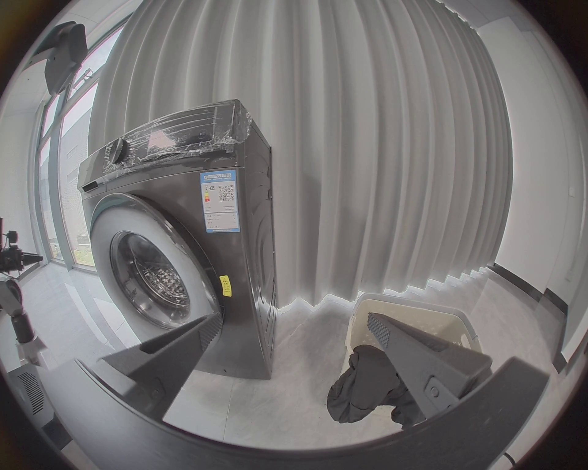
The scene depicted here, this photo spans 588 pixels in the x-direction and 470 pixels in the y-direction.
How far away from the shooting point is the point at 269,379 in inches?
18.98

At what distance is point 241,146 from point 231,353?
550 mm

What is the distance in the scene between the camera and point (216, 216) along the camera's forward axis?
0.27 metres

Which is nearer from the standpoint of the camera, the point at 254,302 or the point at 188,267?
the point at 188,267

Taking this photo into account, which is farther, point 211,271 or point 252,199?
point 252,199

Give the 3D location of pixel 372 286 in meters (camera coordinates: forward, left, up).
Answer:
(0.897, -0.479, -0.316)

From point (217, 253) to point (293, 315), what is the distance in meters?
0.69

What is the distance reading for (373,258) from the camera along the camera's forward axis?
85.4cm

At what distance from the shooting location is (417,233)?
0.78 metres

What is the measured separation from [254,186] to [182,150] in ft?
0.55

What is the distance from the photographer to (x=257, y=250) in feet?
1.22

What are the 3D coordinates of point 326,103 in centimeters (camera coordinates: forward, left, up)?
(54.2, -13.6, 55.2)

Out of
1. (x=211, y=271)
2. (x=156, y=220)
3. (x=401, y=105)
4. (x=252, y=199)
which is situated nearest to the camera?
(x=156, y=220)

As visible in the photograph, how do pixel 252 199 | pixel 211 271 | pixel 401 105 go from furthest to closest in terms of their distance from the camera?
1. pixel 401 105
2. pixel 252 199
3. pixel 211 271

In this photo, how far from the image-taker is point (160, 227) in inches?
9.19

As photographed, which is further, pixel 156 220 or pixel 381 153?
pixel 381 153

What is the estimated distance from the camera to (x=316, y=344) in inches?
25.43

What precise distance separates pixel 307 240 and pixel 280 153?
1.400ft

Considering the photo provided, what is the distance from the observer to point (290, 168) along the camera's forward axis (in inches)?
26.53

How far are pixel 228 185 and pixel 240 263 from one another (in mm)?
149

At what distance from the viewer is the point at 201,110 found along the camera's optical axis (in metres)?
0.21

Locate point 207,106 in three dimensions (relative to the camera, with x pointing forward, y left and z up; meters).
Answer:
(0.211, 0.153, 0.226)

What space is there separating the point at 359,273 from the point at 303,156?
2.174 ft
